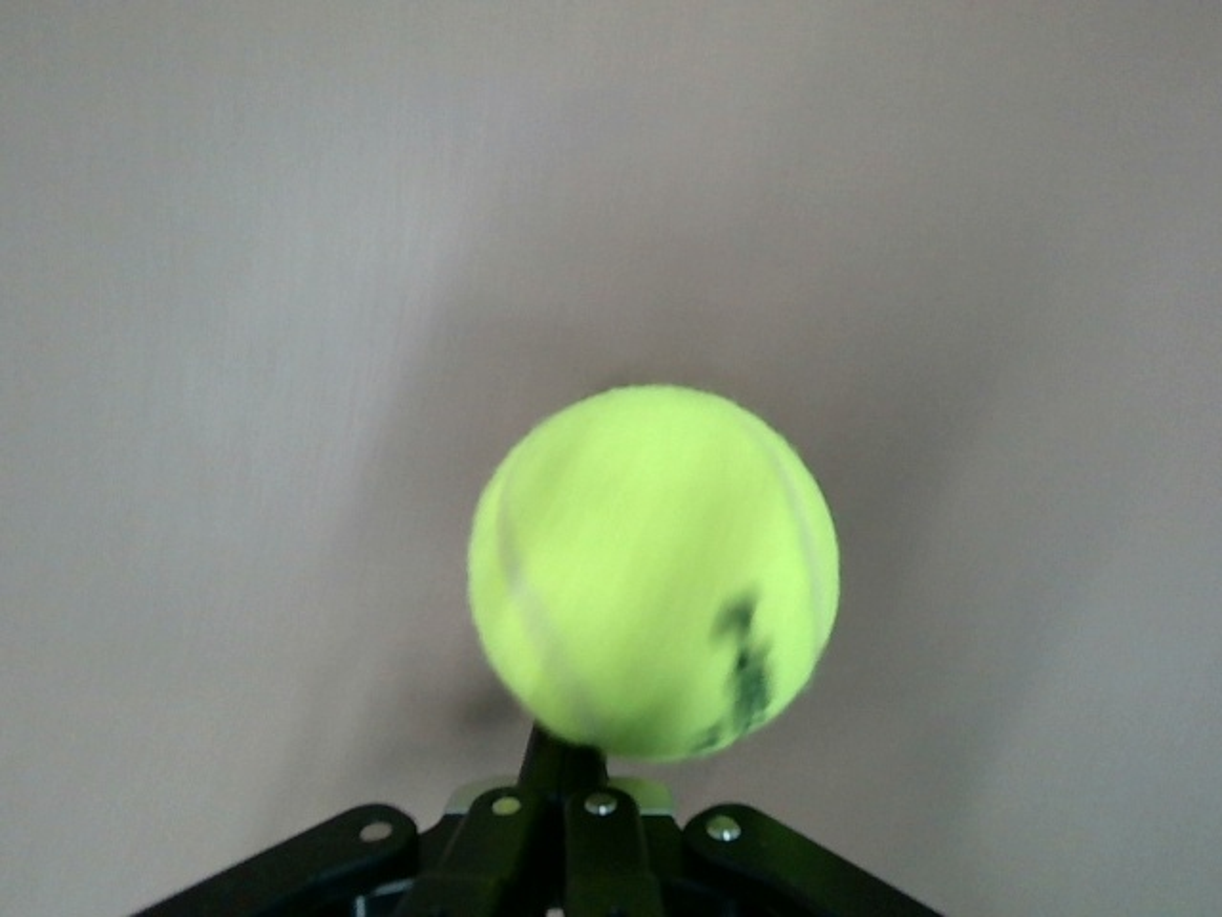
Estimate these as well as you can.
Question: Any idea how wide the ball is? (Unit: cm) Roughly is fine. Answer in JSON.
Answer: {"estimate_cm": 7}

Question: Find the distance between the ball and the camera. (Unit: cm) Roughly is fine. Answer in JSON.
Answer: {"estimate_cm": 13}

